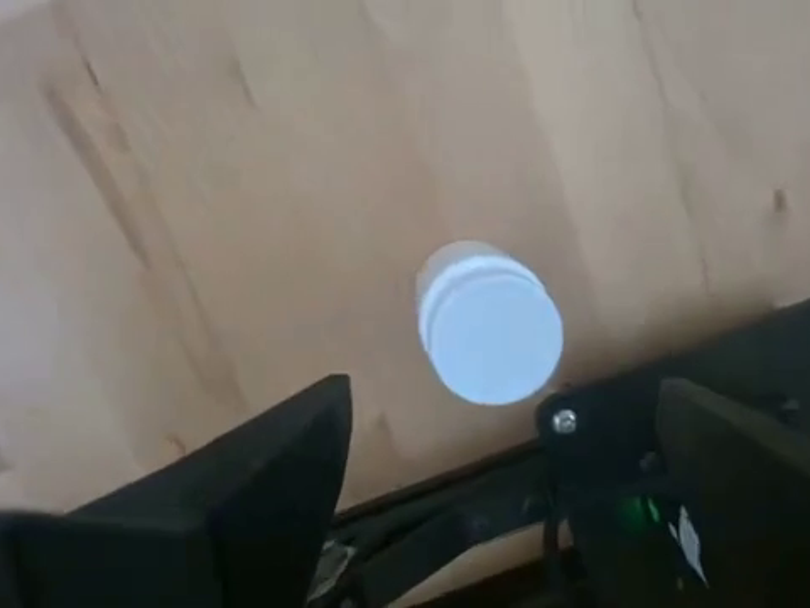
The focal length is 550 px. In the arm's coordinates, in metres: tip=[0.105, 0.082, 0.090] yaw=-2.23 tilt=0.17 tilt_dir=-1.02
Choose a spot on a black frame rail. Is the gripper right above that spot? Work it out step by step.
Black frame rail: pixel (793, 362)
Spot straight below the gripper: (487, 346)
Error right in the image ~ 0.121 m
Error up in the image ~ -0.022 m
Image right, in the arm's axes = (cos(yaw), sin(yaw)) = (cos(-2.23), sin(-2.23)) = (-0.612, -0.790)
Image up, in the arm's axes = (-sin(yaw), cos(yaw)) = (0.790, -0.612)
Move = error right * image right + error up * image up = 0.121 * (-0.612, -0.790) + (-0.022) * (0.790, -0.612) = (-0.091, -0.082) m
New position = tip + move = (0.105, 0.082) + (-0.091, -0.082) = (0.014, 0.000) m
Length of the move = sqrt((-0.091)**2 + (-0.082)**2) = 0.122 m
Lined up (within 0.02 m)? 0.122 >= 0.02, so no
